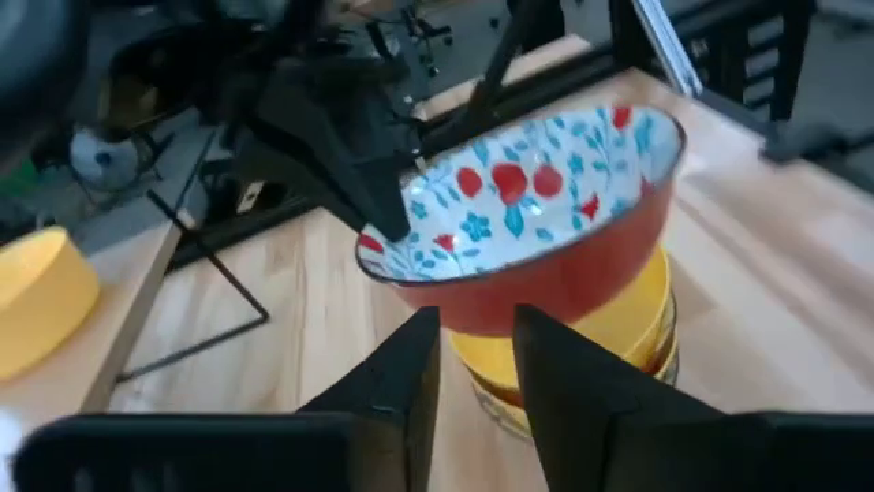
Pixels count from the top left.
Does the yellow top bowl at (49,286) sit on the left-hand side of the gripper in this picture?
Answer: Yes
How far is the yellow top bowl at (49,286) beyond where the jaws currently end, along the gripper axis in millimetres?
Answer: 163mm
My hand camera: how far up or down to the floral bowl at (538,205) from my aim in millimetres?
Answer: Up by 4mm
How far forward, along the gripper's axis, is the floral bowl at (538,205) from the tips of the jaws in millimetres?
Answer: 106mm
Looking at the image, how far left or right of the fingertips is the floral bowl at (538,205) in millimetres?
Answer: Right by 36mm
